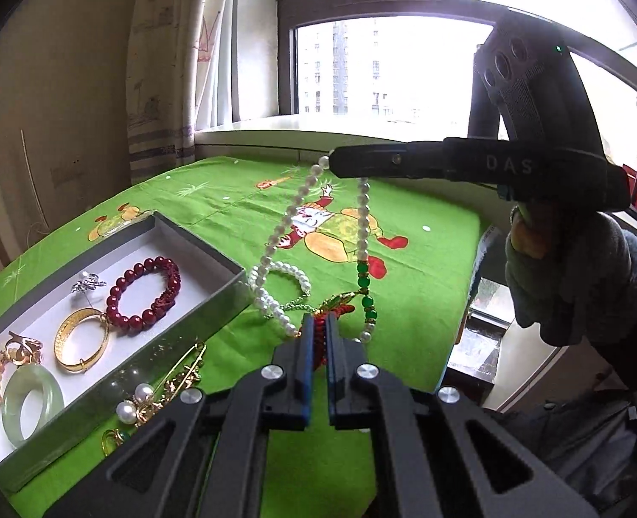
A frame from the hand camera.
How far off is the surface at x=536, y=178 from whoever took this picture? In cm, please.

~6.9 cm

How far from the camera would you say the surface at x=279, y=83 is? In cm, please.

~85.6 cm

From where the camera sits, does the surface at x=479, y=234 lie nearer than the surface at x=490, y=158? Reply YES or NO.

NO

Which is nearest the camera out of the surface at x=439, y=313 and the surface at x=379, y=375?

The surface at x=379, y=375

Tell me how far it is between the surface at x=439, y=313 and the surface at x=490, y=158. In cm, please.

~13.0 cm

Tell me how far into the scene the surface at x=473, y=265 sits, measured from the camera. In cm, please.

~23.9 cm

